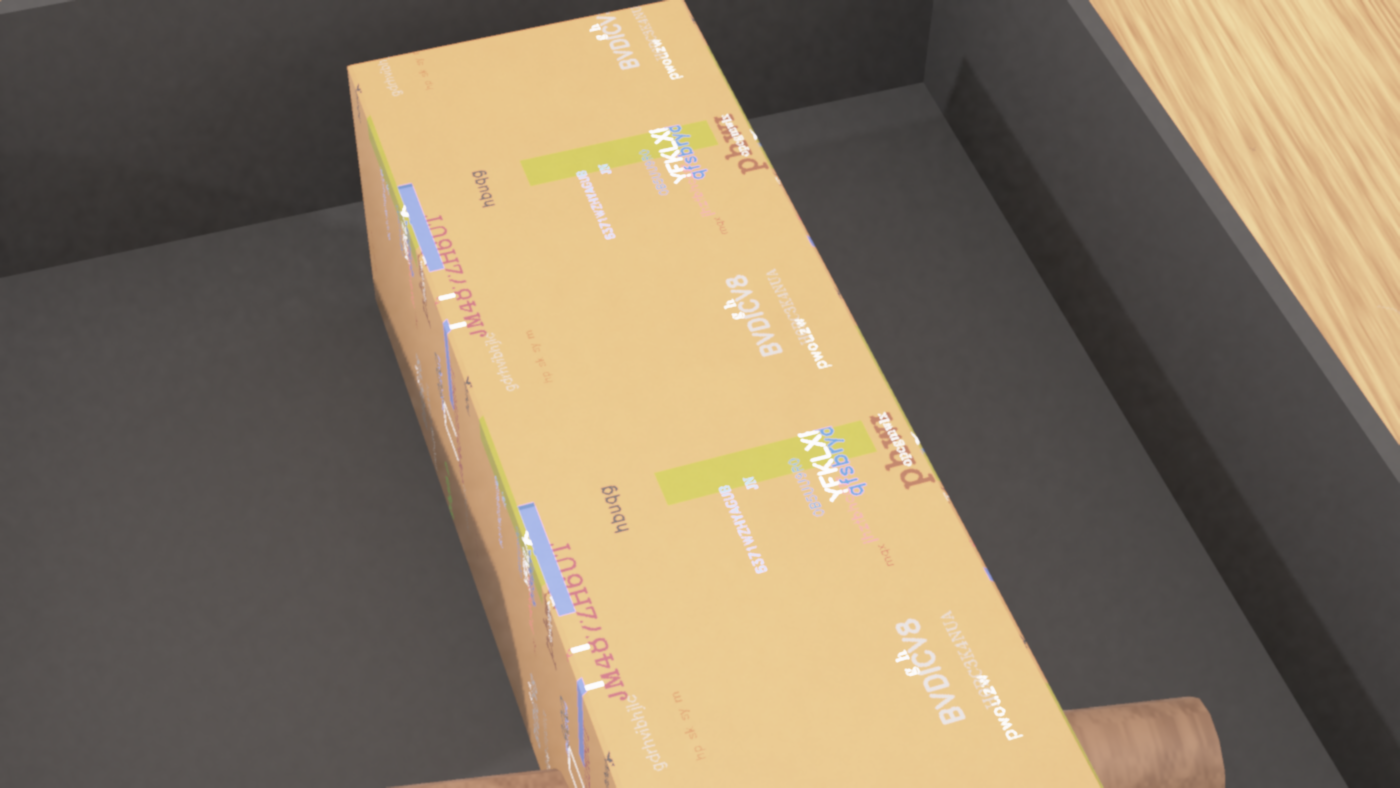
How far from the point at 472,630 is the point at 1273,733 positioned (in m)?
0.157

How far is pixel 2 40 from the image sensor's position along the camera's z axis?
1.529 ft

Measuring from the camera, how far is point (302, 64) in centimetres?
49.6

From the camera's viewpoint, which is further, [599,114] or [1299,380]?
[599,114]

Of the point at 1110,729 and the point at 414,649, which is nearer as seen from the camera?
the point at 1110,729

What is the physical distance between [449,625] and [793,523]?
98 mm

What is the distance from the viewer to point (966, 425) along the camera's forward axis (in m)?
0.490

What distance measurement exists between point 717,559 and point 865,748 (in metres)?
0.043

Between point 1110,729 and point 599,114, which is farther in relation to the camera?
point 599,114

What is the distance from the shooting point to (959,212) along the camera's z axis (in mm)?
533

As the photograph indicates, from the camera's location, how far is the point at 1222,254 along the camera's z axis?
432 millimetres

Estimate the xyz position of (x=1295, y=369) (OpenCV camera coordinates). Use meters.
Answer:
(0.108, -0.004, 0.415)

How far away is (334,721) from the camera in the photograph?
1.434 feet

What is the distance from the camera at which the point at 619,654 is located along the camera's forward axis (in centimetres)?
36.5

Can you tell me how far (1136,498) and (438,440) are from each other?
146 mm

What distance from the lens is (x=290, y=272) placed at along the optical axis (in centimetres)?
51.5

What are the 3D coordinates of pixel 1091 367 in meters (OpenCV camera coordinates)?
(0.086, -0.006, 0.502)

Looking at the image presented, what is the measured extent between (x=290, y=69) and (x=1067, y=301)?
0.585ft

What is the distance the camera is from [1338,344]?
0.512 metres

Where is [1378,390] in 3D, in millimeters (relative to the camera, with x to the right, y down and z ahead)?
(150, -1, 503)

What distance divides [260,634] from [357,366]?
0.237 ft
